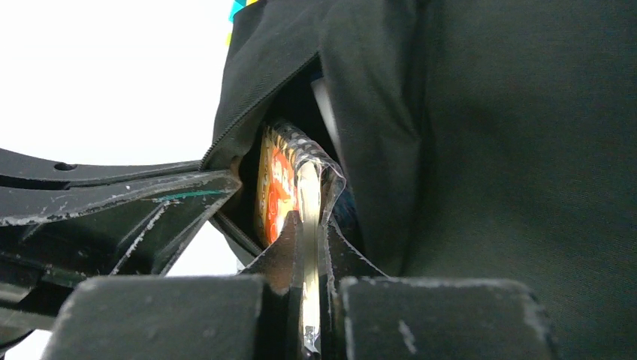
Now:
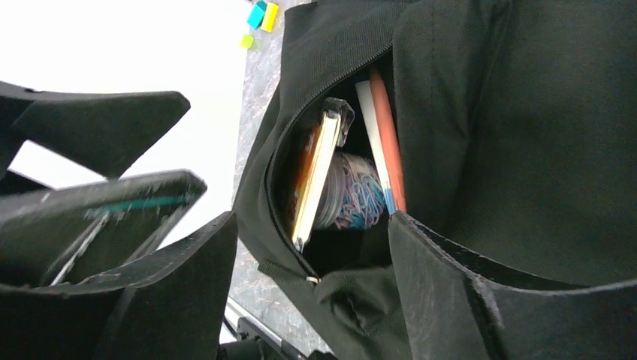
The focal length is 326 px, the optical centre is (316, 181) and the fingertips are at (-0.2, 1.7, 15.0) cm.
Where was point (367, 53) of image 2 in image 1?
[294, 63]
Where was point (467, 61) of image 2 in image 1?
[397, 58]
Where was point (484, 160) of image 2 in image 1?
[440, 159]
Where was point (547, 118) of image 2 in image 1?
[498, 109]
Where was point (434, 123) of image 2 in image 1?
[378, 128]
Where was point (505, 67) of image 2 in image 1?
[447, 55]
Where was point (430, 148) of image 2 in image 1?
[379, 156]
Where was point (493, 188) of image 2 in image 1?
[455, 189]
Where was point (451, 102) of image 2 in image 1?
[390, 104]
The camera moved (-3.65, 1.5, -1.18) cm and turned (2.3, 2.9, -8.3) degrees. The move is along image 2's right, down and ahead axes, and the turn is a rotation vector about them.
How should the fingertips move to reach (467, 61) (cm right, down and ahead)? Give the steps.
Same point in image 1: (397, 58)
Lens distortion: small
Without the rotation = (397, 58) rotated by (-2.3, -2.9, 8.3) degrees = (394, 85)
Parallax in x = 394 - 467 = -73 px
Pixels from centre = 394 - 316 = 78 px
Depth = (focal length * move right - pixels from centre * move ahead) / parallax = (326 * (-3.65) - 78 * (-1.18)) / (-73) = (-1189.9 - (-92.04)) / (-73) = -1097.86 / (-73) = 15.0 cm
Right of the camera = (x - centre x) * depth / focal length = (467 - 316) * 15.0 / 326 = 6.9 cm
Down from the camera = (y - centre y) * depth / focal length = (61 - 181) * 15.0 / 326 = -5.5 cm
Offset = (right, down, depth) - fingertips = (6.9, -5.5, 15.0) - (-0.2, 1.7, 15.0) = (7.1, -7.2, 0.0) cm
Between the fingers? no
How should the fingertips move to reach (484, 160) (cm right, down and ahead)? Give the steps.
Same point in image 1: (440, 159)
Lens distortion: small
Without the rotation = (440, 159) rotated by (-2.3, -2.9, 8.3) degrees = (422, 189)
Parallax in x = 422 - 484 = -62 px
Pixels from centre = 422 - 316 = 106 px
Depth = (focal length * move right - pixels from centre * move ahead) / parallax = (326 * (-3.65) - 106 * (-1.18)) / (-62) = (-1189.9 - (-125.08)) / (-62) = -1064.82 / (-62) = 17.2 cm
Right of the camera = (x - centre x) * depth / focal length = (484 - 316) * 17.2 / 326 = 8.9 cm
Down from the camera = (y - centre y) * depth / focal length = (160 - 181) * 17.2 / 326 = -1.1 cm
Offset = (right, down, depth) - fingertips = (8.9, -1.1, 17.2) - (-0.2, 1.7, 15.0) = (9.1, -2.8, 2.2) cm
Between the fingers? no
